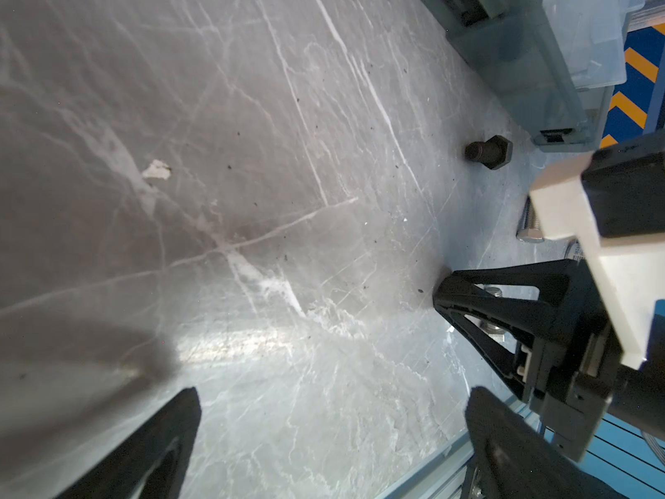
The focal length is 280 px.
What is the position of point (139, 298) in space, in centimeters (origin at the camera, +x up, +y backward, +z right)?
(-1.5, -9.4, -6.5)

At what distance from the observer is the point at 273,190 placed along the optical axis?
0.12 m

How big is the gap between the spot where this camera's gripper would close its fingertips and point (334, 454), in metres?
0.11

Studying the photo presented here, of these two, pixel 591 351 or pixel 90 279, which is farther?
pixel 591 351

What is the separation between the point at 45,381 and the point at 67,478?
3.3 centimetres

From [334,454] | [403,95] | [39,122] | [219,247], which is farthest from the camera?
[334,454]

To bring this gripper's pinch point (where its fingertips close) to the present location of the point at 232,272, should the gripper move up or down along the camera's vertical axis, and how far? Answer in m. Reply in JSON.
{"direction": "up", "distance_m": 0.041}

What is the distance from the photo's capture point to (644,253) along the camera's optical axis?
0.11 metres

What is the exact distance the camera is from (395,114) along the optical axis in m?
0.15

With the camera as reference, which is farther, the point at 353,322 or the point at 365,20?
the point at 353,322

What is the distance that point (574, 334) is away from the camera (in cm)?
15.0

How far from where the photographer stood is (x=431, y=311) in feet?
0.73

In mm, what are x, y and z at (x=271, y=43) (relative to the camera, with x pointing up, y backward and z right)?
(73, -105, -23)

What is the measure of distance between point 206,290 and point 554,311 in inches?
7.10

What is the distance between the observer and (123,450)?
69 millimetres

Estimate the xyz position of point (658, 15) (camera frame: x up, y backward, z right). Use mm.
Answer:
(419, -524, 626)

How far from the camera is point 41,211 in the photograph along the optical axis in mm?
76

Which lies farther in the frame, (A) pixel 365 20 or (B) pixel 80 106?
(A) pixel 365 20

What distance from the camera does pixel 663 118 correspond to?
1.718 ft

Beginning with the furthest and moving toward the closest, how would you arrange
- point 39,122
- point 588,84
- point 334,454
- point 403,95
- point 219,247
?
point 588,84 → point 334,454 → point 403,95 → point 219,247 → point 39,122

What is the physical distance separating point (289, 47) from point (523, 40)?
0.13 meters

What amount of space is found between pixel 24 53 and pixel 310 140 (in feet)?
0.28

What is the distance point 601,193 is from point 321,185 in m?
0.12

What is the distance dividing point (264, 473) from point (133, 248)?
122 mm

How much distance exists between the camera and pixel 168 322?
0.333 ft

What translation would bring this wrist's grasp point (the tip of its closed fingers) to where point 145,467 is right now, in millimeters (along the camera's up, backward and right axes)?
(-1, 25, -46)

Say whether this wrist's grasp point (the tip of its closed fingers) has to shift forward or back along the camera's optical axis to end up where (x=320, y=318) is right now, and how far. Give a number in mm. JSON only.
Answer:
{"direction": "forward", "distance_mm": 53}
